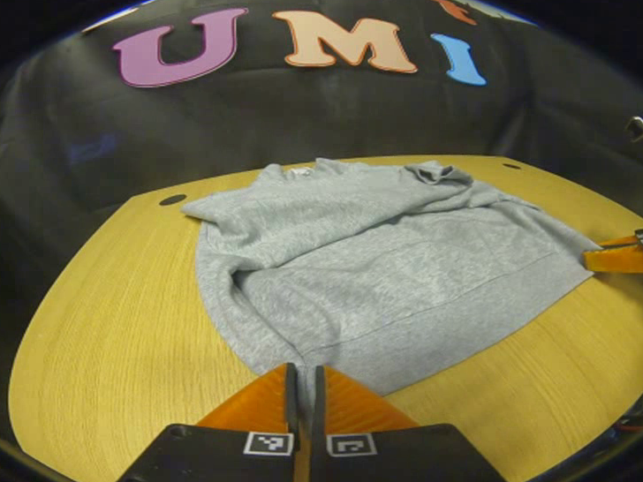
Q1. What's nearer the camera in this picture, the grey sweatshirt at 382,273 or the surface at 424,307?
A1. surface at 424,307

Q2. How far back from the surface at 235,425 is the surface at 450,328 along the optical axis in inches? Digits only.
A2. 4

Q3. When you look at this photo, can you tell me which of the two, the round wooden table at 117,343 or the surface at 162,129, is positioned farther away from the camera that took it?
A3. surface at 162,129

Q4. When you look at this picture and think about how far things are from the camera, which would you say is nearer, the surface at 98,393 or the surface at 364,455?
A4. surface at 364,455

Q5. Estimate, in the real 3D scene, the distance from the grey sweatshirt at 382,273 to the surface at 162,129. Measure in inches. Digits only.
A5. 23

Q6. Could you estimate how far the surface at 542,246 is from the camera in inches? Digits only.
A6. 10

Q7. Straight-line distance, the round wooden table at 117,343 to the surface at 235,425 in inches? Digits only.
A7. 6

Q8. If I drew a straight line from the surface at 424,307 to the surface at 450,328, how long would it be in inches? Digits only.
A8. 1

